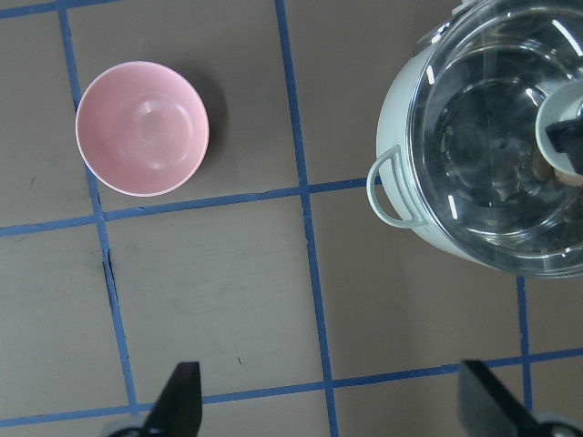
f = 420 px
**Question:** Is the lid at column 506, row 207 sitting left or right of the fingertips?
**Answer:** right

**Question:** From the hand camera, give the lid at column 506, row 207's vertical offset from the gripper centerline. Report lengths in centimeters.
**Answer:** up: 4.1 centimeters

**Question:** Teleop check — nudging the hand 10 centimeters forward, would it still be short of the lid at column 506, row 207?
**Answer:** yep

